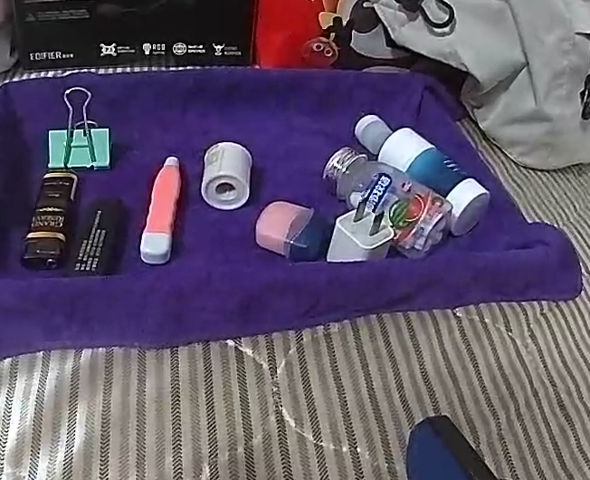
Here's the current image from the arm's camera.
Pixel x=259, y=117 nearer to the lens than pixel x=400, y=404? Answer yes or no. Answer: No.
Tell me if pixel x=4, y=115 is farther away than pixel x=340, y=347. Answer yes or no. Answer: Yes.
Which object has the greater depth, pixel x=349, y=359 or pixel x=128, y=417? Reply in plain English. Answer: Pixel x=349, y=359 is the farther one.
I'm checking: pixel x=438, y=291 further than 13 centimeters from the camera? Answer yes or no. Answer: Yes.
